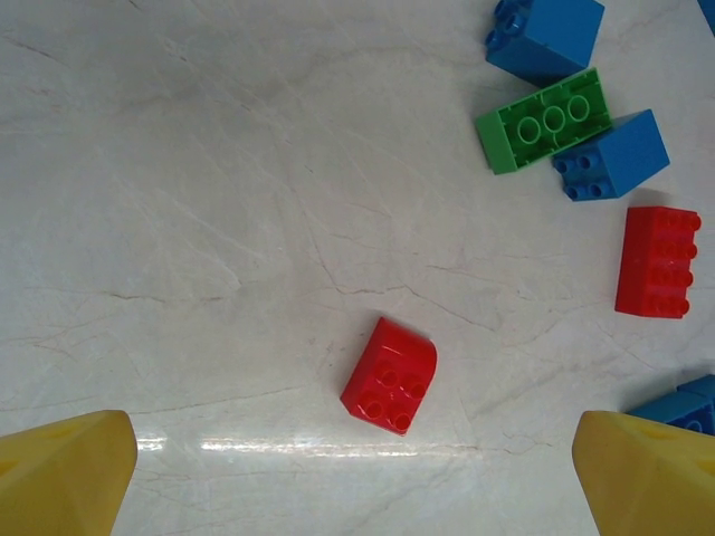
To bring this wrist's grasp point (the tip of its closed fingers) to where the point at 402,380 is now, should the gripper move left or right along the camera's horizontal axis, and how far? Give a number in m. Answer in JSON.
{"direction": "right", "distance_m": 0.024}

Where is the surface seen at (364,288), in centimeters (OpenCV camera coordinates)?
(0.7, 1.0, 22.1)

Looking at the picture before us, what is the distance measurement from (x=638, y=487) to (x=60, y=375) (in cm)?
20.7

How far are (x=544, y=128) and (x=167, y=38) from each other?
0.181m

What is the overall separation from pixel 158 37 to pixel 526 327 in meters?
0.234

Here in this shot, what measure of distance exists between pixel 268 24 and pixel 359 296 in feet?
0.439

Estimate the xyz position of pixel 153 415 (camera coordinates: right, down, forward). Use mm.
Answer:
(-90, 67, 198)

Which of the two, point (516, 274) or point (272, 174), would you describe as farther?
point (516, 274)

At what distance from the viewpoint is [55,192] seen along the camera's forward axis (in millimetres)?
180

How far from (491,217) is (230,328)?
14.7 cm

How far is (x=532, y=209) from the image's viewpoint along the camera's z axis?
0.244 m

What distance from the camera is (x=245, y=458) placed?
211 millimetres

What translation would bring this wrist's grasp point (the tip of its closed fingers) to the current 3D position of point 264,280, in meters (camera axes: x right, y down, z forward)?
(-0.042, -0.030, 0.114)

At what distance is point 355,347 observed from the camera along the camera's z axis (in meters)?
0.222

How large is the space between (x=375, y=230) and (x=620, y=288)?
15.9 cm

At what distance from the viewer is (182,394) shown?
20.1 cm

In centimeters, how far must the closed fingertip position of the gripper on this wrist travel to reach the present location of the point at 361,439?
14.4

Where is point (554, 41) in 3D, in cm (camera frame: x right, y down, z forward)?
(9.5, -10.7, 20.3)

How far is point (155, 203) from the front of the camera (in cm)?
19.1

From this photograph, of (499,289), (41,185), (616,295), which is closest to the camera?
(41,185)

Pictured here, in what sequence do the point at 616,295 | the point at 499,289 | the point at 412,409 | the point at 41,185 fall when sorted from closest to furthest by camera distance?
the point at 41,185 → the point at 412,409 → the point at 499,289 → the point at 616,295

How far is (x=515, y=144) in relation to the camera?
8.56 inches

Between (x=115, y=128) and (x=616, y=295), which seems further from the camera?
(x=616, y=295)

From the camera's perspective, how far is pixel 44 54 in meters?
0.175

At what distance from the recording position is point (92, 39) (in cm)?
17.9

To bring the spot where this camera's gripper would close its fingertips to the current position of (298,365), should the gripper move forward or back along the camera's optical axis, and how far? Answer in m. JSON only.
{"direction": "forward", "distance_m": 0.122}
